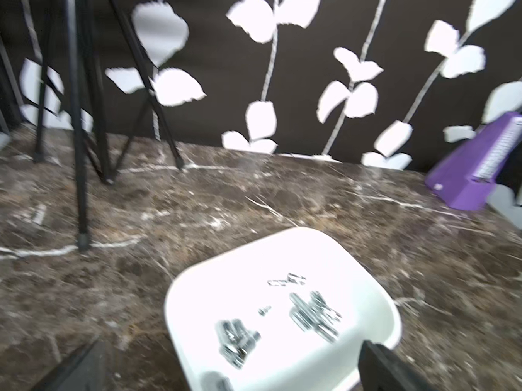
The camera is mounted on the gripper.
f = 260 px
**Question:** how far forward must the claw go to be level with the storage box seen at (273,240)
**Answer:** About 22.6 centimeters

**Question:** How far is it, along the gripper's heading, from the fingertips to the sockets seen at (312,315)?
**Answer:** About 17.8 centimeters

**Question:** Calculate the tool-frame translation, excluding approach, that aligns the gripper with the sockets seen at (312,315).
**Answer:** Right by 10.0 centimeters and down by 18.0 centimeters

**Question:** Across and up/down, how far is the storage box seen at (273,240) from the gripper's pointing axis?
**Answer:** Right by 5.1 centimeters and down by 10.3 centimeters

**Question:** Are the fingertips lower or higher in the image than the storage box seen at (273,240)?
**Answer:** Lower

